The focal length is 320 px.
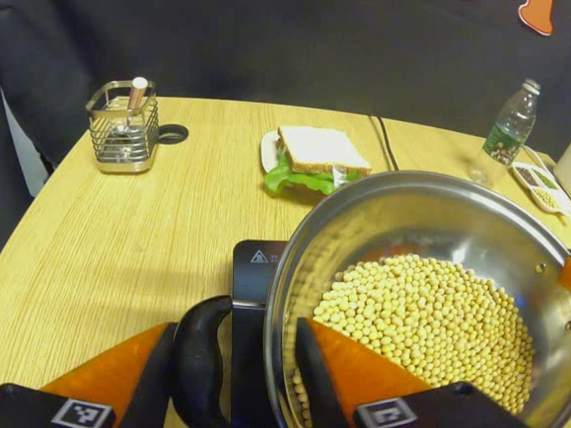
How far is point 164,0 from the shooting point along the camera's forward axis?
446mm

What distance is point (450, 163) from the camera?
597mm

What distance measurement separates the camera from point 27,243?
298 millimetres

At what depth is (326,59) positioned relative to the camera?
57.5 cm

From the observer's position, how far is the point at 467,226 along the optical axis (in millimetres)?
261

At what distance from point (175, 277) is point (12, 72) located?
2.147 ft

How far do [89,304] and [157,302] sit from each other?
7.5 centimetres

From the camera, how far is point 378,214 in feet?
0.79

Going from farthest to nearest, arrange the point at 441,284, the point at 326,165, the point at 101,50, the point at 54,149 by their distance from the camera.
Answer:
the point at 54,149, the point at 101,50, the point at 326,165, the point at 441,284

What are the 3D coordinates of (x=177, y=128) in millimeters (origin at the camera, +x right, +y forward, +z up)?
(-192, 521, 174)

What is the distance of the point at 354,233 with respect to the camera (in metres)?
0.24

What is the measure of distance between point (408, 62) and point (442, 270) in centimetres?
54.7

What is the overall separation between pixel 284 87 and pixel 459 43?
1.414 feet

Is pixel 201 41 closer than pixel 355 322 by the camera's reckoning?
No

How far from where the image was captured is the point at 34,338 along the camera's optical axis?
0.22 meters

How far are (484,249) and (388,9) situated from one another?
1.777 ft

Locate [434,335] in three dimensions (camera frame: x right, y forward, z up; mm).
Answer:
(122, 216, -110)

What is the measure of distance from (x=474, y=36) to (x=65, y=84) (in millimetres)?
955

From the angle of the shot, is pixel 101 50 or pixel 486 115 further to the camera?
pixel 486 115

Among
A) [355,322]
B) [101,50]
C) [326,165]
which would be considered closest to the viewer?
[355,322]

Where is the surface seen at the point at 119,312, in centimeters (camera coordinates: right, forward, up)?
(-16.4, 27.6, -11.8)

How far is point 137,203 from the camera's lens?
1.271ft
